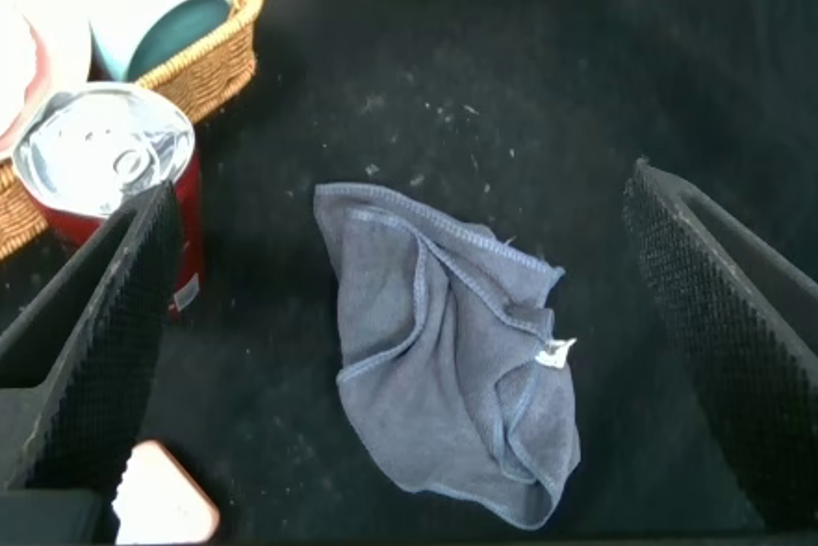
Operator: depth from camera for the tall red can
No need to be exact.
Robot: 201 millimeters
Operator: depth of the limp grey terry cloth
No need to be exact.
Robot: 307 millimeters
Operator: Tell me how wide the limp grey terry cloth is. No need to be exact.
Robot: 115 millimeters
